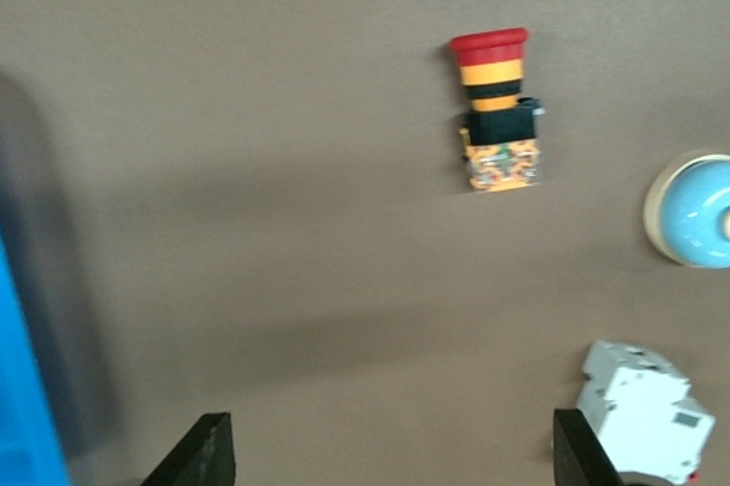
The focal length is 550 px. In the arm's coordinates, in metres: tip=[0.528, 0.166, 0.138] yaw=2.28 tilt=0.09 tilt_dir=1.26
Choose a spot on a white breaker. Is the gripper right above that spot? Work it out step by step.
White breaker: pixel (653, 430)
Where the gripper would land: (393, 278)
Gap right in the image ≈ 0.141 m
Gap up in the image ≈ -0.083 m
Image right, in the arm's axes = (cos(yaw), sin(yaw)) = (cos(2.28), sin(2.28)) = (-0.651, 0.759)
Image up, in the arm's axes = (-sin(yaw), cos(yaw)) = (-0.759, -0.651)
Move = gap right × image right + gap up × image up = 0.141 × (-0.651, 0.759) + (-0.083) × (-0.759, -0.651) = (-0.029, 0.161) m
Target = tip + move = (0.528, 0.166) + (-0.029, 0.161) = (0.499, 0.327) m
Length of the move = √((-0.029)² + 0.161²) = 0.164 m
Lined up (within 0.02 m)? 0.164 ≥ 0.02, so no
